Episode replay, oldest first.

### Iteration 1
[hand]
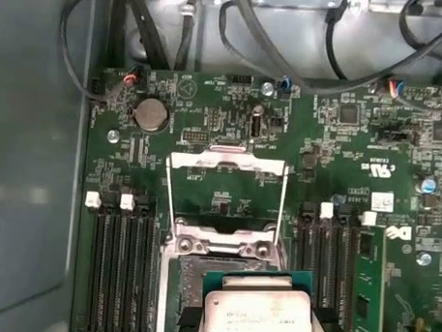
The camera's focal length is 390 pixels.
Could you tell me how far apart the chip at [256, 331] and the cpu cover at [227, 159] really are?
Approx. 10.8 centimetres.
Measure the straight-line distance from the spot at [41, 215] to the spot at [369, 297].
Approx. 17.8 centimetres.
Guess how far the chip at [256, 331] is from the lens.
Approx. 15.3 centimetres.

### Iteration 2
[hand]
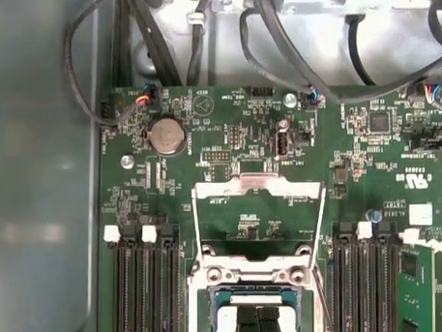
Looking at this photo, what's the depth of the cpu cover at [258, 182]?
Approx. 21.5 centimetres.
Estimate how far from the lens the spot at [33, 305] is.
Approx. 16.0 centimetres.
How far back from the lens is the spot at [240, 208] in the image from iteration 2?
Approx. 21.9 centimetres.
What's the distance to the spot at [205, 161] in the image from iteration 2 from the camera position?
Approx. 22.3 centimetres.

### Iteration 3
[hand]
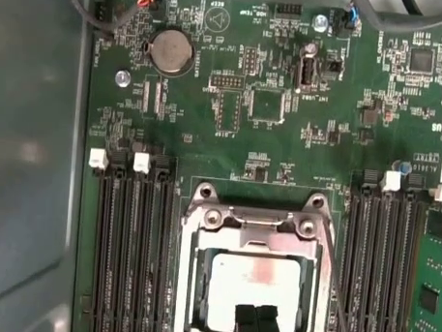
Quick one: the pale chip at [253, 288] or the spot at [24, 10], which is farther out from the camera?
The pale chip at [253, 288].
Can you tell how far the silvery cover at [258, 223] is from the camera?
Approx. 18.5 centimetres.
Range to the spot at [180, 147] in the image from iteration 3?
Approx. 19.2 centimetres.

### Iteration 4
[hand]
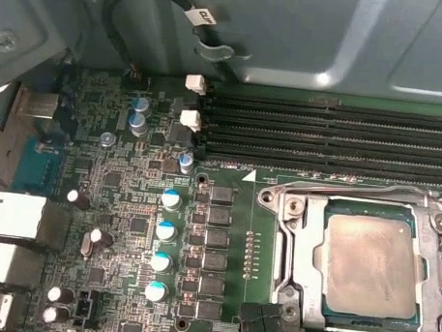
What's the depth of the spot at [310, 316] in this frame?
Approx. 15.8 centimetres.
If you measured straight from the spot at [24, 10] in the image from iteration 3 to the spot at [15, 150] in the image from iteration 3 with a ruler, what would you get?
Approx. 5.0 centimetres.
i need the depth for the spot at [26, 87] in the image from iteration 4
Approx. 17.6 centimetres.
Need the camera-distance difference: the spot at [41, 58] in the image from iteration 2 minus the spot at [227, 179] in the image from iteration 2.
Approx. -4.9 centimetres.
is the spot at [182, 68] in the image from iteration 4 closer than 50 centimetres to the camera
Yes.
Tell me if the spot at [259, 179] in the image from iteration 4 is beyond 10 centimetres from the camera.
Yes.
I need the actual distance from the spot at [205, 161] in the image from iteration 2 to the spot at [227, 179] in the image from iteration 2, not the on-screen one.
Approx. 1.7 centimetres.
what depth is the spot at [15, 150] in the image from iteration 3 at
Approx. 14.1 centimetres.
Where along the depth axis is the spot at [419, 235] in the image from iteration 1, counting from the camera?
Approx. 22.6 centimetres.
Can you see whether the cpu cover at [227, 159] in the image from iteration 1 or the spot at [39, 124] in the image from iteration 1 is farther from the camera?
The cpu cover at [227, 159] in the image from iteration 1.
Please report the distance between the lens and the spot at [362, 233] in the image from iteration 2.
Approx. 19.6 centimetres.
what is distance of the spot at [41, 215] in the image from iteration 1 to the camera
Approx. 20.1 centimetres.
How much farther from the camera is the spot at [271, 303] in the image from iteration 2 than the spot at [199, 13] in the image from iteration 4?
3.9 centimetres.
